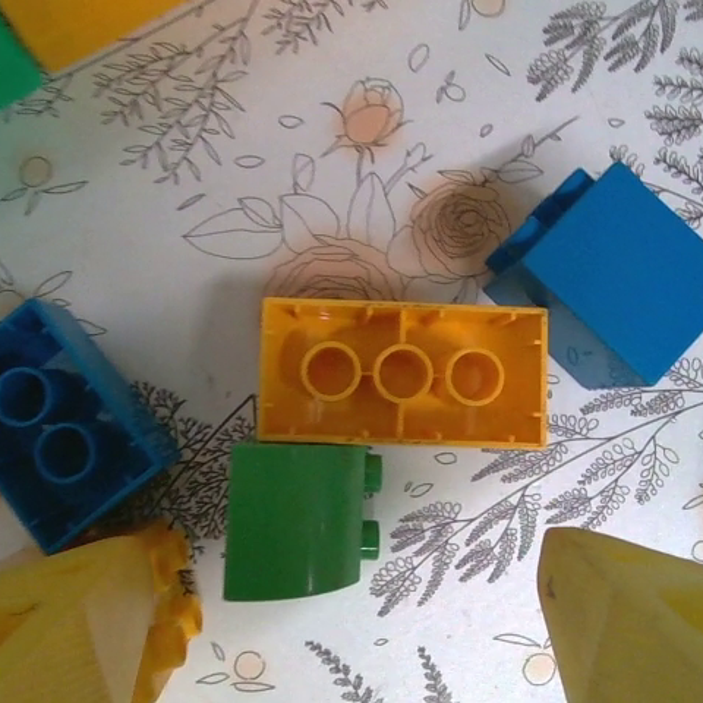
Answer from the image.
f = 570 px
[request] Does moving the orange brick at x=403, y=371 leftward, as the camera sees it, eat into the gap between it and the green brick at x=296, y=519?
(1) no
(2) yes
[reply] (2)
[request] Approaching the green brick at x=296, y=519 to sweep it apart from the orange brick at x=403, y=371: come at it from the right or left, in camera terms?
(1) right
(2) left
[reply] (1)
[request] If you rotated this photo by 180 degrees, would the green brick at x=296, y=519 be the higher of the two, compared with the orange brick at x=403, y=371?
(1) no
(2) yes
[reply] (2)
